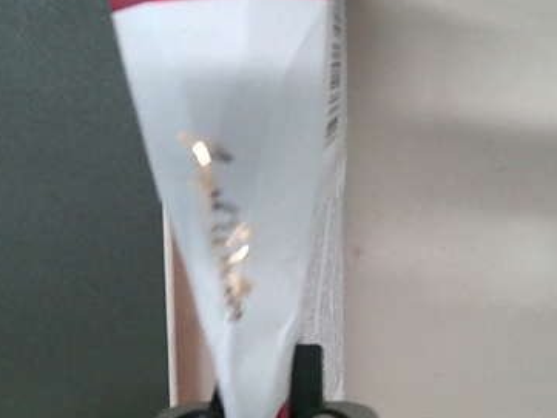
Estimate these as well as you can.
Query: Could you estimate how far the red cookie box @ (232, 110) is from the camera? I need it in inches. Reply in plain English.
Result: It's about 4.2 inches away.
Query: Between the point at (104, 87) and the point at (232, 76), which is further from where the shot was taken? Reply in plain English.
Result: The point at (104, 87) is deeper.
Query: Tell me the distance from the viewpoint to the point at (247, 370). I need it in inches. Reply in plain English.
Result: It's roughly 4.4 inches from the lens.
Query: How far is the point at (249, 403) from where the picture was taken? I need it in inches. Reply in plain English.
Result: I'd say 4.4 inches.
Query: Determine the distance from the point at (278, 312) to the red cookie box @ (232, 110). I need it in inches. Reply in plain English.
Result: About 1.5 inches apart.
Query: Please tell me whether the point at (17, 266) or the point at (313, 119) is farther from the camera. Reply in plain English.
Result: My answer is the point at (17, 266).
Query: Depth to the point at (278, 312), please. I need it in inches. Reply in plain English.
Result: Somewhere near 4.5 inches.
